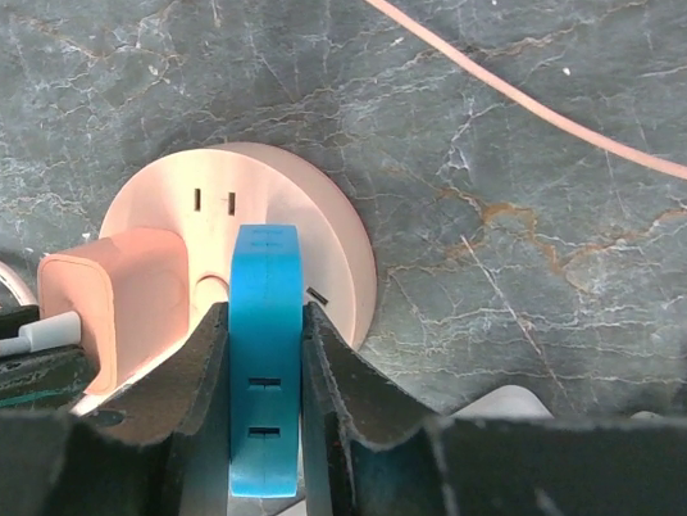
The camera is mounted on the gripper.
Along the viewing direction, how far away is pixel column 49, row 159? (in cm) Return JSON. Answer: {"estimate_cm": 22.7}
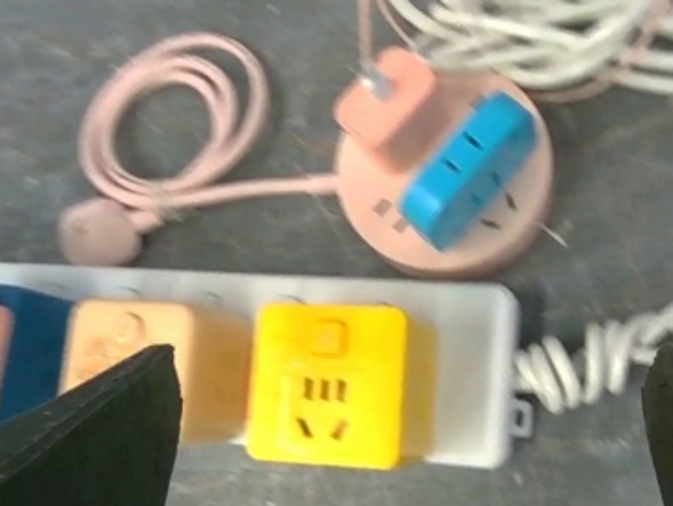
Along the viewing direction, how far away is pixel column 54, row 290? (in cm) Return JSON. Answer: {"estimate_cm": 41.8}
